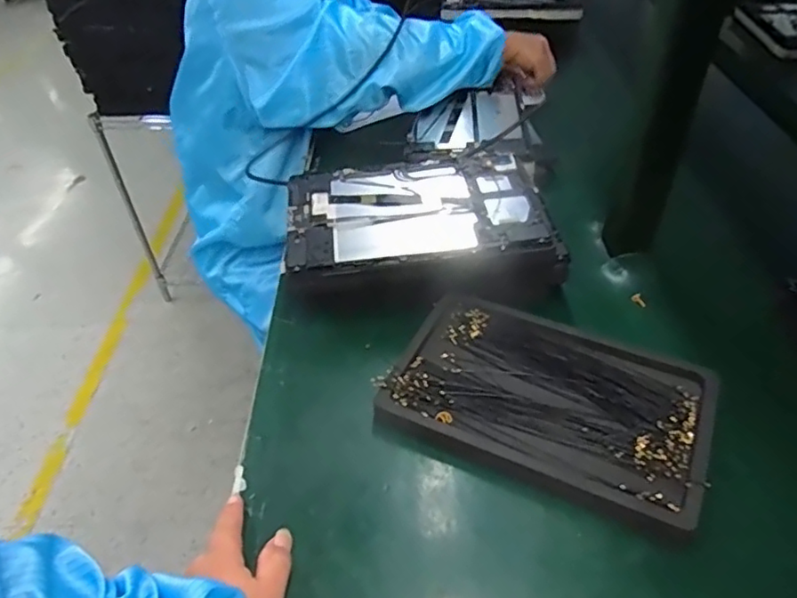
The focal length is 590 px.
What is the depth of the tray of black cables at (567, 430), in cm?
49.1
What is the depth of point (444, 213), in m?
0.57
